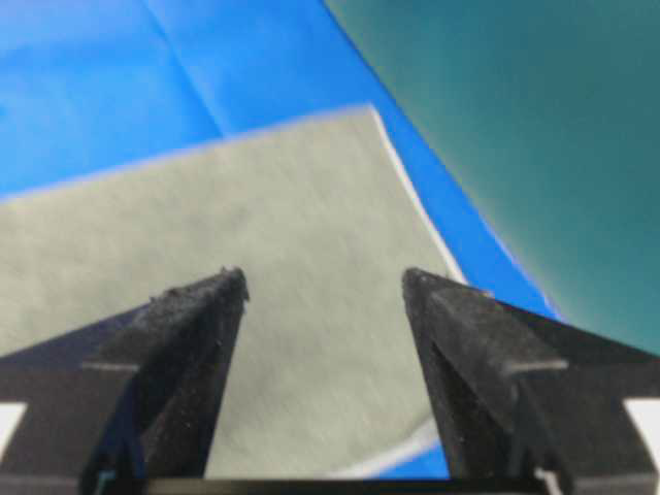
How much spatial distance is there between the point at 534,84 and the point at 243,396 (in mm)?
232

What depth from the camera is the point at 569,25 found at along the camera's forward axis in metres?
0.329

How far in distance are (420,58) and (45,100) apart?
259mm

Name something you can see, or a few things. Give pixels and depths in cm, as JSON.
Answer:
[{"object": "towel", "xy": [259, 197], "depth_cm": 43.1}]

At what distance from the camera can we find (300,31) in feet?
1.710

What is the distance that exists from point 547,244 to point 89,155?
11.76 inches

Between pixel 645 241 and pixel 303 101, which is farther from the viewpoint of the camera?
pixel 303 101

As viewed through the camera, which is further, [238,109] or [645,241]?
[238,109]

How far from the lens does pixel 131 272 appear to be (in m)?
0.392

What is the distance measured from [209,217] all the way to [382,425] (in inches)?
6.52

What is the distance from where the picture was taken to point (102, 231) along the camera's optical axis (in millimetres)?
405

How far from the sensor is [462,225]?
17.22 inches

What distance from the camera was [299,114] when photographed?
1.555 ft

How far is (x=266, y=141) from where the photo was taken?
456 mm

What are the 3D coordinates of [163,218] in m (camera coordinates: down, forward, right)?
(-0.024, 0.416, -0.101)

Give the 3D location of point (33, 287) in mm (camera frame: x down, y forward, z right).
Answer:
(17, 379, -165)

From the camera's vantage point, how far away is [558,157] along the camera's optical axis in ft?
1.221
